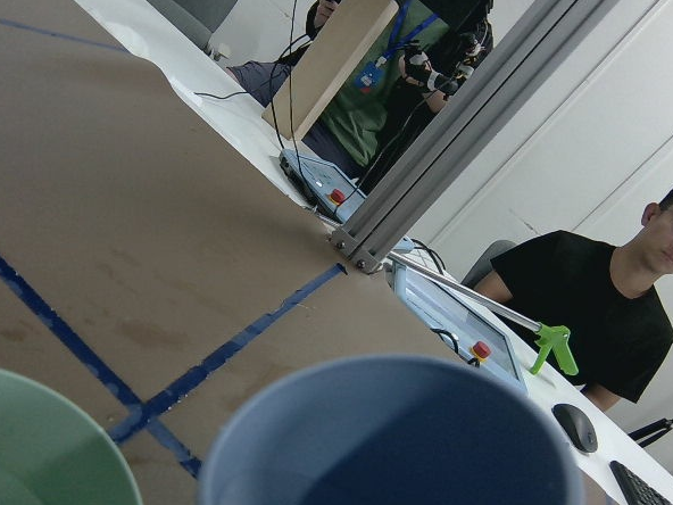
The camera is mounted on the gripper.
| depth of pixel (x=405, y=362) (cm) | 19 |
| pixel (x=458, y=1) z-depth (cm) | 112 |
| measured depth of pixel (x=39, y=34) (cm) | 54 |
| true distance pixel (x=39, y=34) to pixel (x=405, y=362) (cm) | 55 |
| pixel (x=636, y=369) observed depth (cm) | 142 |
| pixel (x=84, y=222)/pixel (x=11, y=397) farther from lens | pixel (x=84, y=222) |
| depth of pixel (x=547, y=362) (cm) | 128 |
